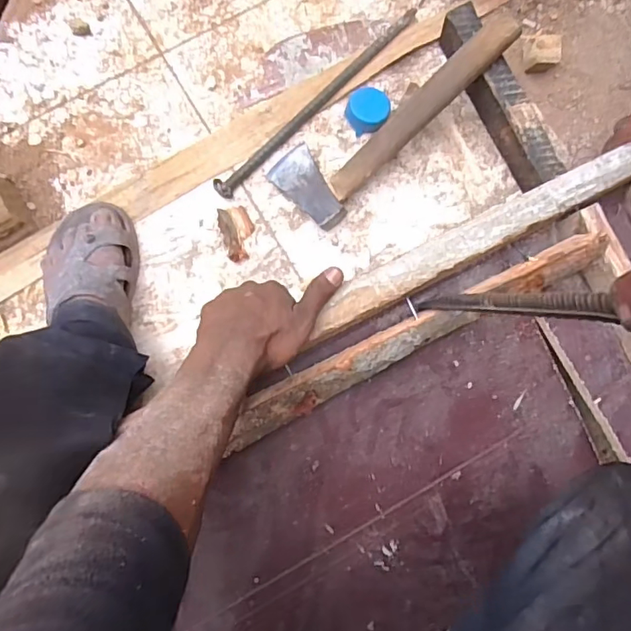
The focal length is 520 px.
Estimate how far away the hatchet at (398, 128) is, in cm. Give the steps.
Opposite edges: (305, 214), (502, 18)
True size ≈ 33.9 cm
Size in the image = √((502 - 305)² + (214 - 18)²) = 278 px
Depth = focal length · true size / size in the image = 520 · 33.9 / 278 = 63.4 cm
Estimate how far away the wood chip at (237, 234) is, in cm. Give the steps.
Opposite edges: (229, 207), (246, 259)
True size ≈ 6.9 cm
Size in the image = √((246 - 229)² + (259 - 207)²) = 55 px
Depth = focal length · true size / size in the image = 520 · 6.9 / 55 = 65.2 cm
